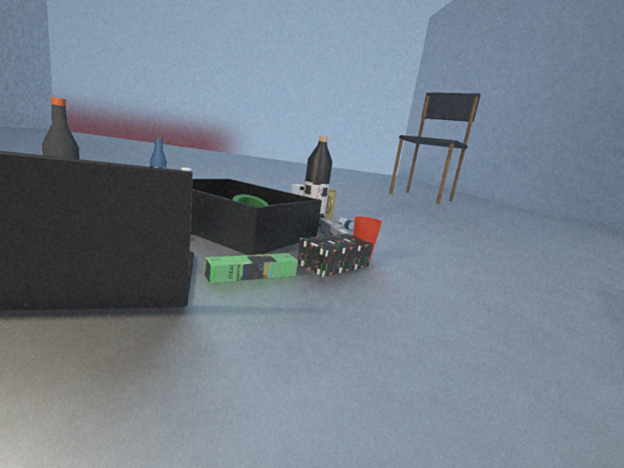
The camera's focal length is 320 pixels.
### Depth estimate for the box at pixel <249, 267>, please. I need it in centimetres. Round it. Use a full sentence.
The estimated depth of the box at pixel <249, 267> from the camera is 64 centimeters.

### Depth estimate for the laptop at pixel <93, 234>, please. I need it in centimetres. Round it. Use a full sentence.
The estimated depth of the laptop at pixel <93, 234> from the camera is 42 centimeters.

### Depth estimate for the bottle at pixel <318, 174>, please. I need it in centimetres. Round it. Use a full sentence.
The estimated depth of the bottle at pixel <318, 174> from the camera is 111 centimeters.

